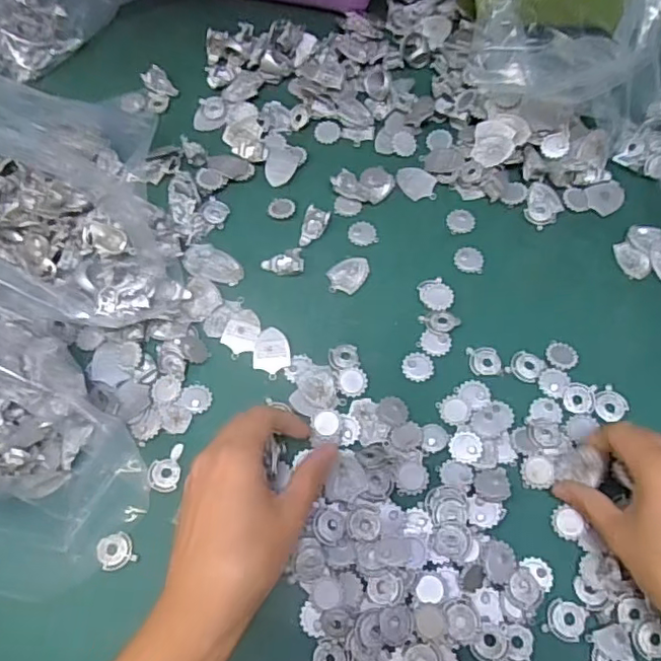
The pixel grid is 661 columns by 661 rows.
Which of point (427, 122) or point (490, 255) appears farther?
point (427, 122)

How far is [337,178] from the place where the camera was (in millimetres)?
475

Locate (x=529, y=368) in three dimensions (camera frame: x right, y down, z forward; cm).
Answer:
(13.6, 2.6, 41.9)

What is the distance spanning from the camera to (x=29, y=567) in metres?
0.294

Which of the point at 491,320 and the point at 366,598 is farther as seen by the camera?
the point at 491,320

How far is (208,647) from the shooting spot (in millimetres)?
282

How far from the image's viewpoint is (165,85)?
531 mm

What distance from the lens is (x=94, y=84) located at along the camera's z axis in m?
0.541

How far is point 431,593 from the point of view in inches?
14.01

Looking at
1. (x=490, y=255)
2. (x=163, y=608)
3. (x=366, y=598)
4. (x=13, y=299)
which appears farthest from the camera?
(x=490, y=255)

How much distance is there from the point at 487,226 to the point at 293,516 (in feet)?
0.882

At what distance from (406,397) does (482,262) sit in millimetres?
121

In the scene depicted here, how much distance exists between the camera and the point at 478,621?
0.351m

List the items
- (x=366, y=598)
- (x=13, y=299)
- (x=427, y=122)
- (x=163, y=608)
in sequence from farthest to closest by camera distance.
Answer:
(x=427, y=122) → (x=13, y=299) → (x=366, y=598) → (x=163, y=608)

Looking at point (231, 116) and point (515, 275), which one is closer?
point (515, 275)

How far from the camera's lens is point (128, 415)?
0.408m

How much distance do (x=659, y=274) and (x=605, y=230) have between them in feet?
0.165

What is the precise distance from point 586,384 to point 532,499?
0.291 feet

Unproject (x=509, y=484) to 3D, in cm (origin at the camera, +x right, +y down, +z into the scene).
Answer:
(11.1, 9.5, 38.0)

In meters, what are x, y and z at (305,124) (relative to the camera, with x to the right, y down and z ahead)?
(-0.021, -0.172, 0.510)

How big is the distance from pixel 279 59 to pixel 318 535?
395 millimetres

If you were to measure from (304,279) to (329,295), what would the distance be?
2.3cm

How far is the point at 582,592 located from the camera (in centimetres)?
35.8
